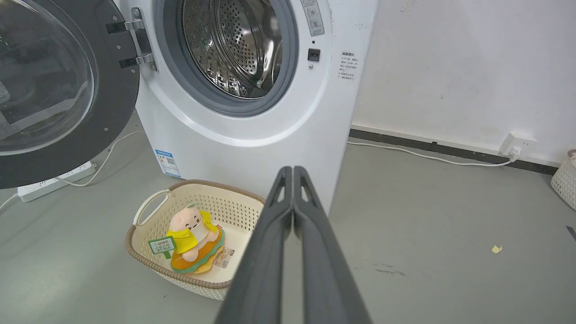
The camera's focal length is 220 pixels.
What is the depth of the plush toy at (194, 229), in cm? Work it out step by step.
Actual span ≈ 17.3 cm
Edges: (191, 203), (201, 272)
Span in pixels = sqrt((201 - 191)^2 + (272 - 203)^2) = 70 px
Distance from the camera = focal length * actual span / span in pixels = 220 * 17.3 / 70 = 54.4 cm
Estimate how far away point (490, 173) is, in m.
0.893
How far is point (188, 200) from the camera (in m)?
0.628
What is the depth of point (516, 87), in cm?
76.3
